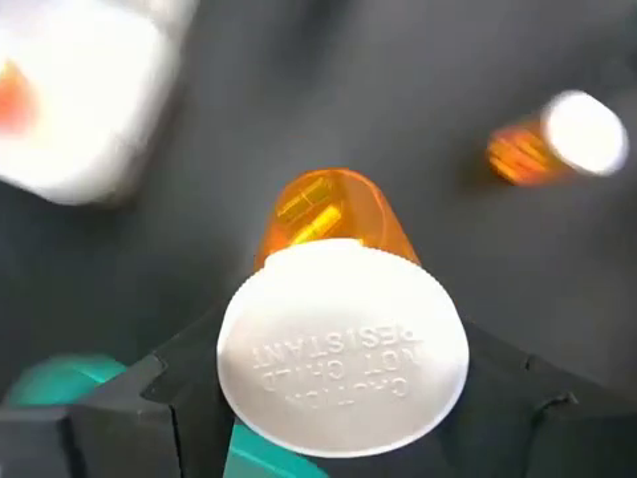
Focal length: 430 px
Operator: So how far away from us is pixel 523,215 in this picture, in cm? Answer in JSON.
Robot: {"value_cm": 34.5}
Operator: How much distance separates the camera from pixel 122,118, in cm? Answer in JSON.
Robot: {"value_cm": 26.4}
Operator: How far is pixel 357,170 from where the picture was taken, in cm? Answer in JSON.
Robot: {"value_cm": 30.9}
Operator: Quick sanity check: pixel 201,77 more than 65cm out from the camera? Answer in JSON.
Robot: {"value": false}
